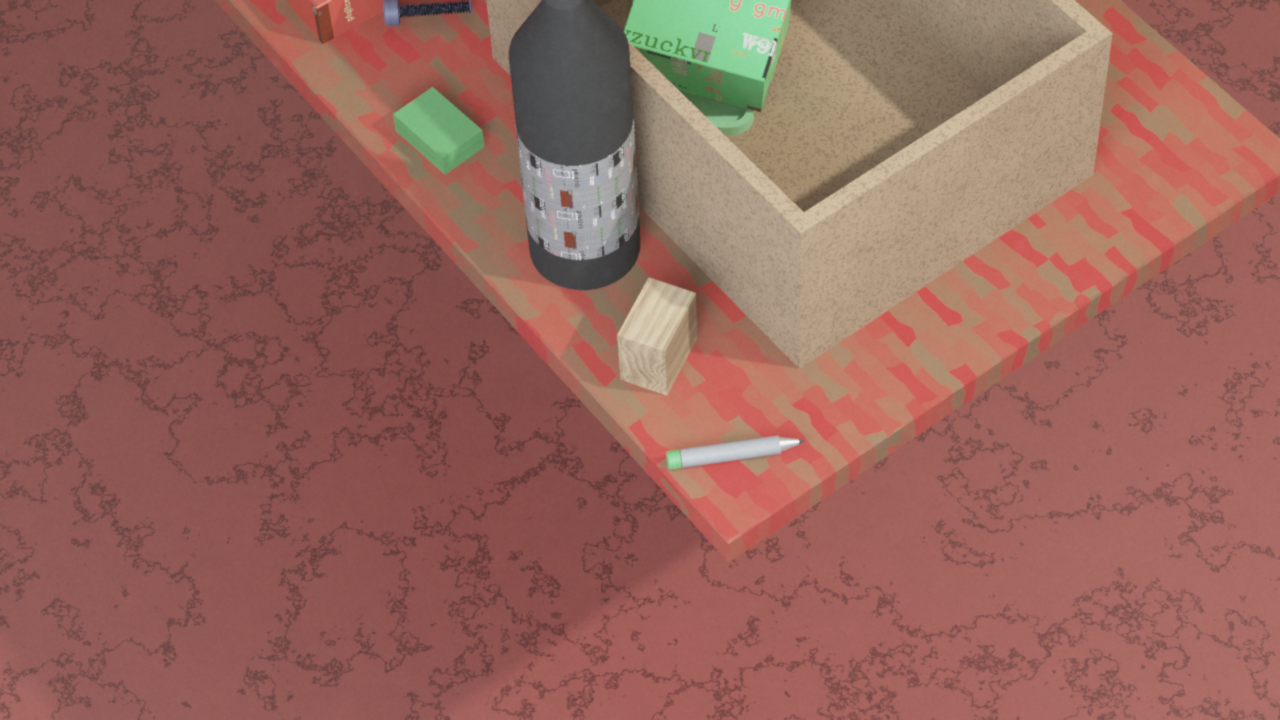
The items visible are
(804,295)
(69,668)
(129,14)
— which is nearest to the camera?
(804,295)

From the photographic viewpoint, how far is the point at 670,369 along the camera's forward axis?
91.88 inches

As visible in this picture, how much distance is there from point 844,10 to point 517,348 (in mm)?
722

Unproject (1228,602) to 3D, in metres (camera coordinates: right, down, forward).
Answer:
(0.563, 0.232, 2.959)

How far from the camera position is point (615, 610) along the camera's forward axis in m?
2.978

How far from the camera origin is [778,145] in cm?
248.1

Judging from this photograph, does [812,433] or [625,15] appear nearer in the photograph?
[812,433]

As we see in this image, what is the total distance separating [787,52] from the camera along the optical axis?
2537 millimetres

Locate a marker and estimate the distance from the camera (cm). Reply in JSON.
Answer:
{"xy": [729, 451], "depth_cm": 230.3}

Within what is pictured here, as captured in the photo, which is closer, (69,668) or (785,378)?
(785,378)

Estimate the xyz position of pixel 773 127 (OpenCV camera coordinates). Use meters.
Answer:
(0.108, -0.187, 2.492)

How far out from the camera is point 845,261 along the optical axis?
2291 millimetres

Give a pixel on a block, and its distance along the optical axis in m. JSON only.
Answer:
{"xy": [438, 130], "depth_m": 2.479}

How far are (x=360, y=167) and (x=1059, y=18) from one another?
1.141 metres

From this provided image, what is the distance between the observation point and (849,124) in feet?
8.172

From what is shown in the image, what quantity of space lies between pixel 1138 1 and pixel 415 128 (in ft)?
3.900

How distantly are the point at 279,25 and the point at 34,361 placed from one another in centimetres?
73.1

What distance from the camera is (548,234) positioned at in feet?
7.749

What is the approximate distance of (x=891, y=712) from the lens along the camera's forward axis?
2.904 meters
